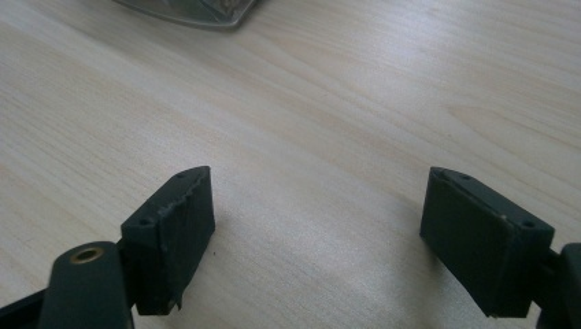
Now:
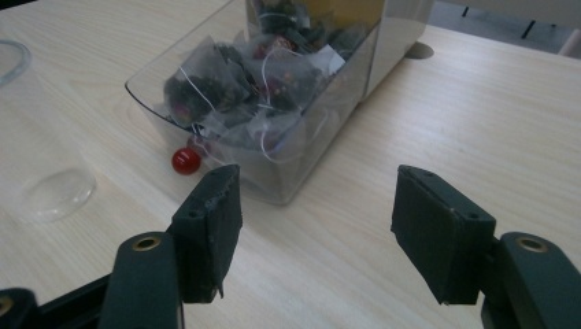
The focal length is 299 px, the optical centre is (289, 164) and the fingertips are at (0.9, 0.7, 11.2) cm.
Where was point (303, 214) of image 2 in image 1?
[257, 39]
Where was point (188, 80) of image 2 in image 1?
out of view
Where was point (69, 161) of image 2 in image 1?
out of view
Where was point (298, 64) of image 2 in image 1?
out of view
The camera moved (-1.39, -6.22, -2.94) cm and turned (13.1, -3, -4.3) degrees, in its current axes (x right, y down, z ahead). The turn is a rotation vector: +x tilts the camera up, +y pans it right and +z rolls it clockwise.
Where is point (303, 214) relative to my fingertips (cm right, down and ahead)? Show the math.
Match in image 1: (257, 39)
Lens distortion: small
With the camera's turn undone = (257, 39) rotated by (-13.1, 3, 4.3) degrees = (281, 112)
Disparity in y = 112 − 214 = -102 px
Pixels from centre = 112 − 164 = -52 px
Depth = (focal length × move down − pixels from centre × move ahead) ÷ disparity = (299 × (-6.22) − (-52) × (-2.94)) ÷ (-102) = (-1859.78 − 152.88) ÷ (-102) = -2012.66 ÷ (-102) = 19.7 cm
Right of the camera = (x − centre x) × depth ÷ focal length = (303 − 289) × 19.7 ÷ 299 = 0.9 cm
Down from the camera = (y − centre y) × depth ÷ focal length = (214 − 164) × 19.7 ÷ 299 = 3.3 cm
Offset = (right, down, depth) − fingertips = (0.9, 3.3, 19.7) − (0.9, 0.7, 11.2) = (0.0, 2.6, 8.5) cm
Would the fingertips close on that exact spot? no
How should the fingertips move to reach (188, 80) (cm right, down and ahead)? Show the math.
Match in image 1: out of view, so can't triangulate
Depth ≈ 18.6 cm
Right of the camera = (x − centre x) × depth ÷ focal length = (188 − 289) × 18.6 ÷ 299 = -6.3 cm
Down from the camera = (y − centre y) × depth ÷ focal length = (80 − 164) × 18.6 ÷ 299 = -5.2 cm
Offset = (right, down, depth) − fingertips = (-6.3, -5.2, 18.6) − (0.9, 0.7, 11.2) = (-7.2, -5.9, 7.4) cm
Would the fingertips close on that exact spot? no
